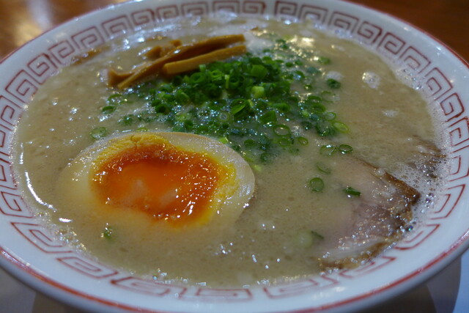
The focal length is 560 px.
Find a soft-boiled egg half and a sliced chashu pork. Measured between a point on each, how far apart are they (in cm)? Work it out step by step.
Soft-boiled egg half: pixel (161, 179), depth ≈ 16.5 cm
Sliced chashu pork: pixel (366, 214), depth ≈ 16.2 cm
Offset in the image plane ≈ 6.1 cm
Depth offset = 16.5 - 16.2 = 0.3 cm
Total distance = sqrt(offset in the image plane^2 + depth offset^2) = sqrt(6.1^2 + 0.3^2) = 6.1 cm
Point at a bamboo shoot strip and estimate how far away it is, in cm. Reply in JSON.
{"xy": [179, 56], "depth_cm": 21.9}
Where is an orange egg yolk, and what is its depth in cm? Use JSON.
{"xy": [160, 183], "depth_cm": 16.4}
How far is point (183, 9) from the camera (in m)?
0.257
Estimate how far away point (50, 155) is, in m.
0.181
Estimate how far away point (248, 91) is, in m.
0.204
